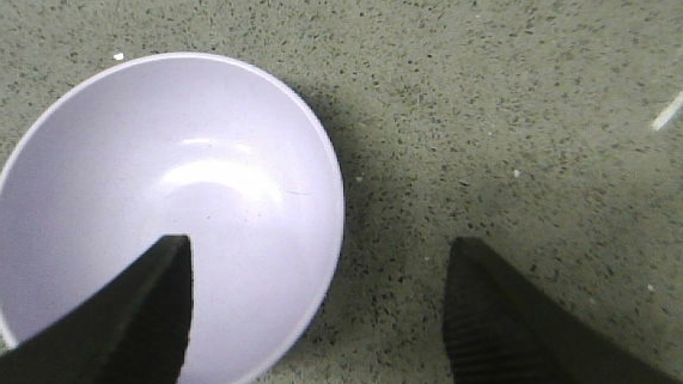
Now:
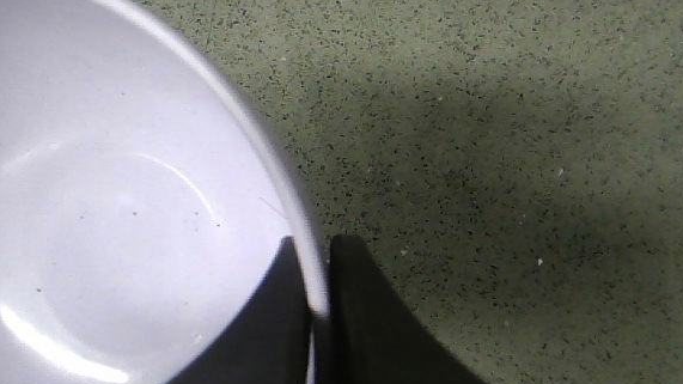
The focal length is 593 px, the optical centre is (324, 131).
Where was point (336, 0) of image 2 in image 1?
out of view
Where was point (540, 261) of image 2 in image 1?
[516, 174]
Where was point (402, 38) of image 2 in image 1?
out of view
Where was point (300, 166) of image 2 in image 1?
hidden
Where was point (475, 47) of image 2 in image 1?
out of view
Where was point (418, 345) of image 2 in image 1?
on the gripper
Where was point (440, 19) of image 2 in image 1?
out of view
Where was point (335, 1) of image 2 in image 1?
out of view
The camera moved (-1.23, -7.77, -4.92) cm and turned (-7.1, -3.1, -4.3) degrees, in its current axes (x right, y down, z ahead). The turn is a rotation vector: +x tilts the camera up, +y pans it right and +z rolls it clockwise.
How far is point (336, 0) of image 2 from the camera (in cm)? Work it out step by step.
Same point in image 1: out of view, so can't triangulate
Estimated depth: about 38.2 cm
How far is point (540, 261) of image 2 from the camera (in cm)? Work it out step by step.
Same point in image 1: (516, 174)
Lens distortion: small
With the camera's turn undone = (516, 174) rotated by (7.1, 3.1, 4.3) degrees = (550, 116)
Shift in y = 116 - 261 = -145 px
Pixels from centre = 116 - 131 = -15 px
Depth = (focal length * move down - pixels from centre * move ahead) / shift = (593 * (-7.77) - (-15) * (-4.92)) / (-145) = (-4607.61 - 73.8) / (-145) = -4681.41 / (-145) = 32.3 cm
